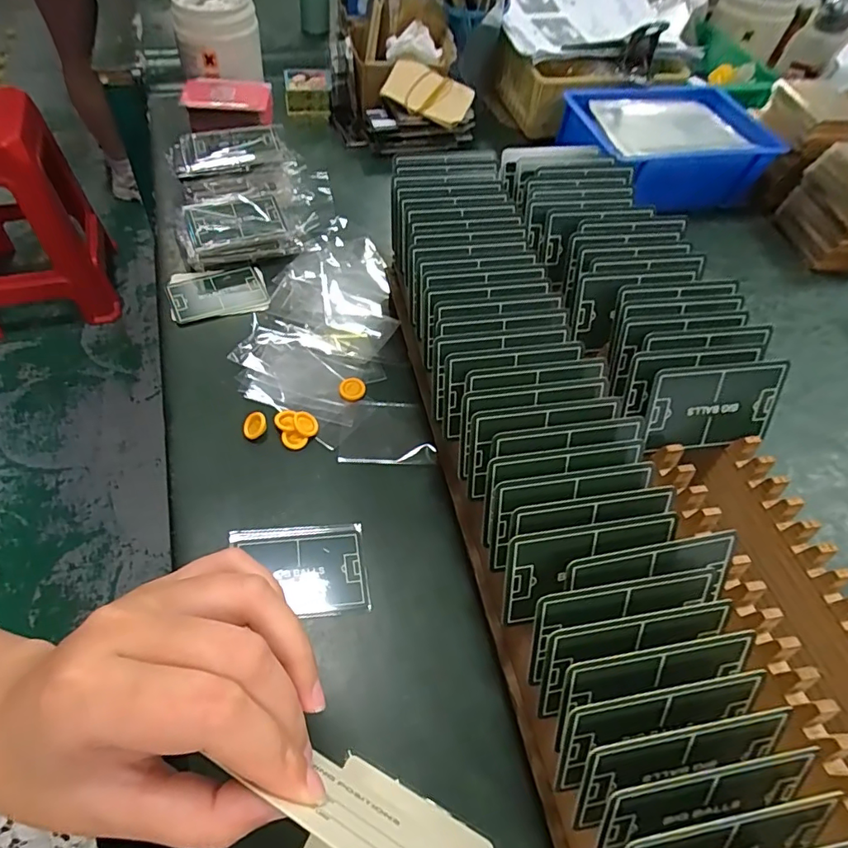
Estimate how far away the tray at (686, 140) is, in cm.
56.5
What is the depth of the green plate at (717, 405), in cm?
29.3
